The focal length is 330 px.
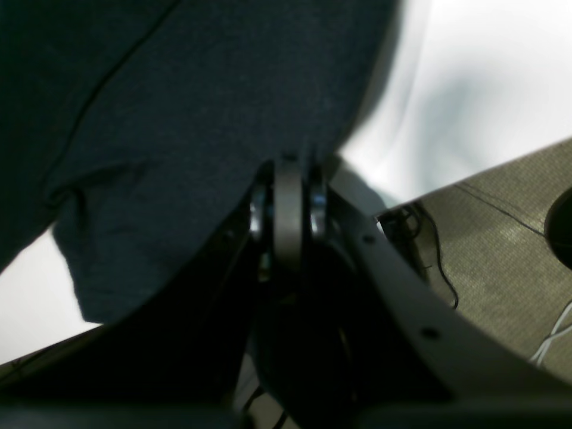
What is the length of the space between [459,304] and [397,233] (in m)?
0.25

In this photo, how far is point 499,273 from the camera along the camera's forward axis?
2.465 feet

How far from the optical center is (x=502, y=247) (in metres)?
0.73

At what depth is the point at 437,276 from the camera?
2.674 feet

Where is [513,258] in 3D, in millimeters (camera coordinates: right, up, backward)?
(523, -100, -730)

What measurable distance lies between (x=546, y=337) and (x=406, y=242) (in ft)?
1.28

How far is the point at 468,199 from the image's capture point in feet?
2.43

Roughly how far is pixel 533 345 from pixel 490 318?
11.2 centimetres

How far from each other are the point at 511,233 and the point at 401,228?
0.24 meters

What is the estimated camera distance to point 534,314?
741 mm

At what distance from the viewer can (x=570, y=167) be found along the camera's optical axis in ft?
2.10

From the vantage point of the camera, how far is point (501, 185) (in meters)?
0.70

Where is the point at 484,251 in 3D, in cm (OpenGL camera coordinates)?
(46.8, -8.7, -75.2)

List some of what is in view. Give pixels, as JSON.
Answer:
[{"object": "sleeve cloth", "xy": [182, 120]}]

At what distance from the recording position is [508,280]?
0.75 metres
